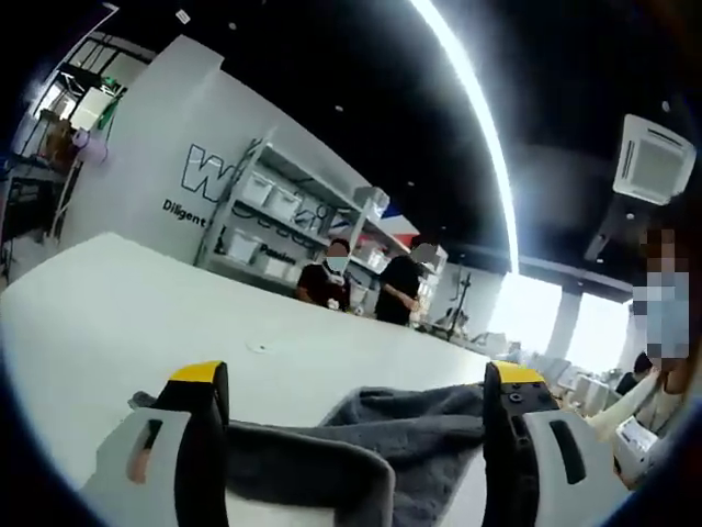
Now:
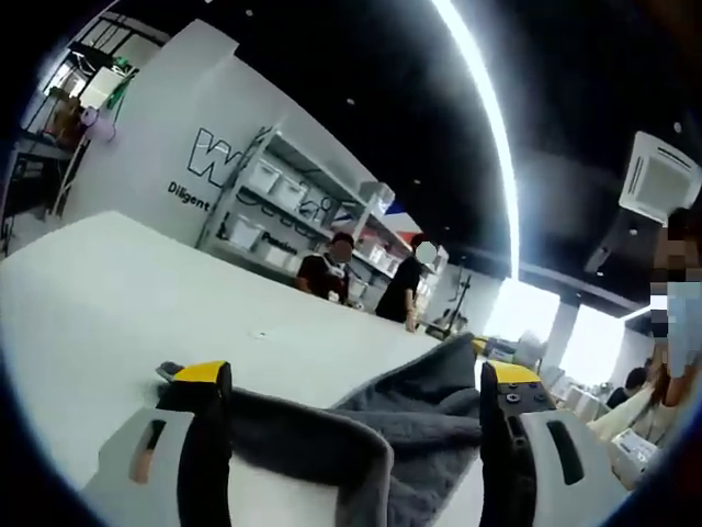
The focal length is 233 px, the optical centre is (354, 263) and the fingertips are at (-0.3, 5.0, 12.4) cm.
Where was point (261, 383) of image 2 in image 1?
[258, 397]
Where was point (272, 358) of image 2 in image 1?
[270, 371]
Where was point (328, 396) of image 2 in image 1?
[321, 407]
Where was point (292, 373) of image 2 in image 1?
[290, 385]
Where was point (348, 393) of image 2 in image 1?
[339, 403]
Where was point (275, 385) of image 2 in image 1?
[273, 398]
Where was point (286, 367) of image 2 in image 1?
[284, 379]
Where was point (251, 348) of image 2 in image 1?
[249, 362]
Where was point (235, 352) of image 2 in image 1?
[232, 367]
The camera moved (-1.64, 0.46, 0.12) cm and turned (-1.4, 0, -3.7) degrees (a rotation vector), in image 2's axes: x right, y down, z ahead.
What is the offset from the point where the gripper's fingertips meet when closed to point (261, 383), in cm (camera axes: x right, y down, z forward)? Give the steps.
Same point in image 1: (258, 397)
Lens distortion: too large to triangulate
Depth by eye ≈ 24.5 cm
Right of the camera ≈ -11.6 cm
Down from the camera ≈ 14.9 cm
From the fingertips = (right, down, depth) - fingertips = (-11.6, 14.9, 24.5) - (-0.3, 5.0, 12.4) = (-11.3, 9.9, 12.1) cm
Is that point where the fingertips would close? no
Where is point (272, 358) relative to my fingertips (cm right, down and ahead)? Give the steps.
Same point in image 1: (270, 371)
Lens distortion: too large to triangulate
Depth by eye ≈ 32.7 cm
Right of the camera ≈ -12.9 cm
Down from the camera ≈ 14.8 cm
From the fingertips = (right, down, depth) - fingertips = (-12.9, 14.8, 32.7) - (-0.3, 5.0, 12.4) = (-12.6, 9.8, 20.3) cm
Is that point where the fingertips would close? no
